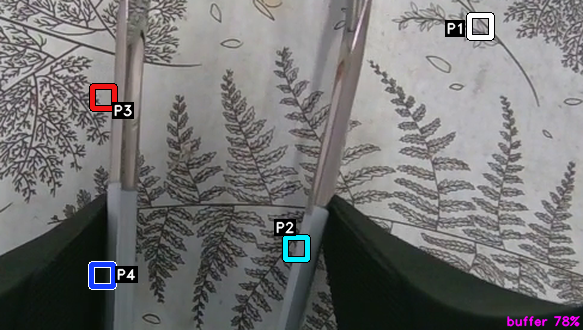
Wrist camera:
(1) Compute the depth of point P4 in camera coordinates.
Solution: 126 mm or so.
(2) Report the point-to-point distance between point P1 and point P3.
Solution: roughly 126 mm
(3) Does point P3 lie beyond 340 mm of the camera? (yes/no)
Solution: no
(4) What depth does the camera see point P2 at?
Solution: Somewhere near 154 mm.
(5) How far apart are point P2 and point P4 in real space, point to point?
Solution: Best guess: 56 mm.
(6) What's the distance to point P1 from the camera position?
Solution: Somewhere near 177 mm.
